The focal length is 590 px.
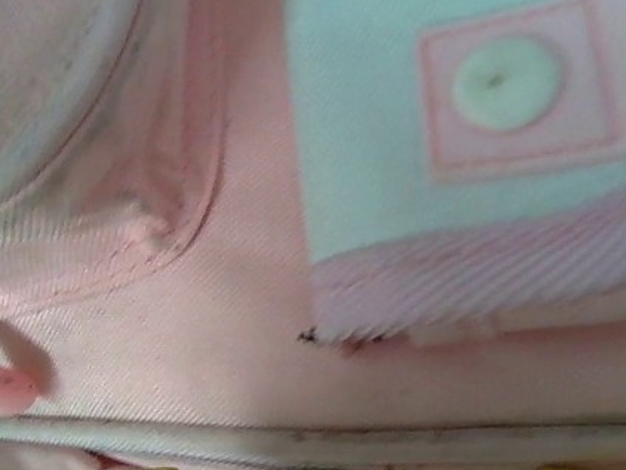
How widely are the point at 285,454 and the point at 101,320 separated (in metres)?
0.041

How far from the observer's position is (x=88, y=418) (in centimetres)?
11.6

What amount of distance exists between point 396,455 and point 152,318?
0.048 meters

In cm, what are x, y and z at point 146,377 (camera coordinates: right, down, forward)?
(-3.0, 2.6, 10.7)

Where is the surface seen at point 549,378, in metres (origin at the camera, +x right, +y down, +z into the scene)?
(0.034, 0.021, 0.081)

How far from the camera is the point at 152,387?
107mm

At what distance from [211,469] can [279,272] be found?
41 millimetres

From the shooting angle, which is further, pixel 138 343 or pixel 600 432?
pixel 138 343

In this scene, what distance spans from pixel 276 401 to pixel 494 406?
36mm

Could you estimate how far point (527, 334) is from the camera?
0.081 metres

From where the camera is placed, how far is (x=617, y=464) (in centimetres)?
7.9

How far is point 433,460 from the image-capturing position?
0.288 ft

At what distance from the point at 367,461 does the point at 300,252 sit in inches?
1.40

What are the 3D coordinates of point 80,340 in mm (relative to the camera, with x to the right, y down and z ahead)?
(-43, 20, 109)

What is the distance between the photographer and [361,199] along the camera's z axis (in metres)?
0.083

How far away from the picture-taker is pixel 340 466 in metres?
0.094

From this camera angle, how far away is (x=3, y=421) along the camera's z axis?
0.405ft

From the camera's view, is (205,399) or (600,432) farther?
(205,399)

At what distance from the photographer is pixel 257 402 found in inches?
3.89
